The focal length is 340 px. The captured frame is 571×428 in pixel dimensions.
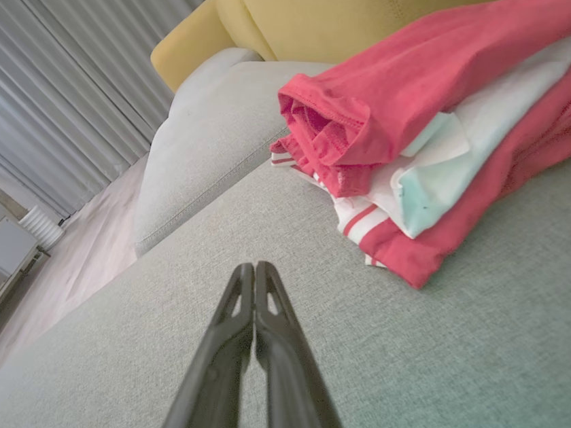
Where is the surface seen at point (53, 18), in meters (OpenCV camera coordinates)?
(-2.052, -1.748, 2.874)

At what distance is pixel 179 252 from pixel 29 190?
4050mm

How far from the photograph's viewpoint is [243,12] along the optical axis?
1518mm

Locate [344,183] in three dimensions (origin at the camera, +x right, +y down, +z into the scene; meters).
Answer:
(0.032, -0.016, 0.191)

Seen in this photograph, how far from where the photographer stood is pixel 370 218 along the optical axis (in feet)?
0.618

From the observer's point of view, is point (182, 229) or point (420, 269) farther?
point (182, 229)

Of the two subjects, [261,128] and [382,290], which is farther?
[261,128]

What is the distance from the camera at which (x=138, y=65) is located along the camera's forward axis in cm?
320.4

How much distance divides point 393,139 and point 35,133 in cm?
404.4

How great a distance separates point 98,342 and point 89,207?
347.8 cm

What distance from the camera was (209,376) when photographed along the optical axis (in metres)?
0.062

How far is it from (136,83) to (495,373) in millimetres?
3737

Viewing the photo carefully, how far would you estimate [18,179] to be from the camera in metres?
3.304

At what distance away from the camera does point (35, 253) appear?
101.31 inches

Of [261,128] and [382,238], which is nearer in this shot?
[382,238]

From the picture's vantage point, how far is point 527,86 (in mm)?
176

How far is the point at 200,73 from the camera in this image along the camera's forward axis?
2066 mm

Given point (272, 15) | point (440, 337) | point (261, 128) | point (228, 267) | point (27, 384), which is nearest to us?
point (440, 337)

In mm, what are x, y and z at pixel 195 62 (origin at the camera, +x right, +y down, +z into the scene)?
(-686, -1143, 2583)

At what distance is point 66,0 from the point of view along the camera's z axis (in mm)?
2854

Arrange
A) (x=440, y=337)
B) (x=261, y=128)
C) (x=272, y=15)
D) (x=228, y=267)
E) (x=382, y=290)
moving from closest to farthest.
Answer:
(x=440, y=337), (x=382, y=290), (x=228, y=267), (x=261, y=128), (x=272, y=15)

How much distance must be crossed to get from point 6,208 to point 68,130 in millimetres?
992

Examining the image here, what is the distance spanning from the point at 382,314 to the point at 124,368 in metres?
0.198
